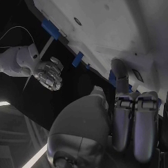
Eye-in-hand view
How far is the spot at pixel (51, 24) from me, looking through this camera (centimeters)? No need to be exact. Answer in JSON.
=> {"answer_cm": 24}
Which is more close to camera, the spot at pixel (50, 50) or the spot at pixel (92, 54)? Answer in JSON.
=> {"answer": "spot at pixel (92, 54)"}
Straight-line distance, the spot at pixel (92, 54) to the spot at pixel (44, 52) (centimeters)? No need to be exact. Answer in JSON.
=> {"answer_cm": 120}
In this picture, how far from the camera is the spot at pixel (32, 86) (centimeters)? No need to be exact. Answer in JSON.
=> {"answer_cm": 132}
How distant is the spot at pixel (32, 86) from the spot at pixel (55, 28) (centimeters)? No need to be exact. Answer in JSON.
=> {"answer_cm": 128}
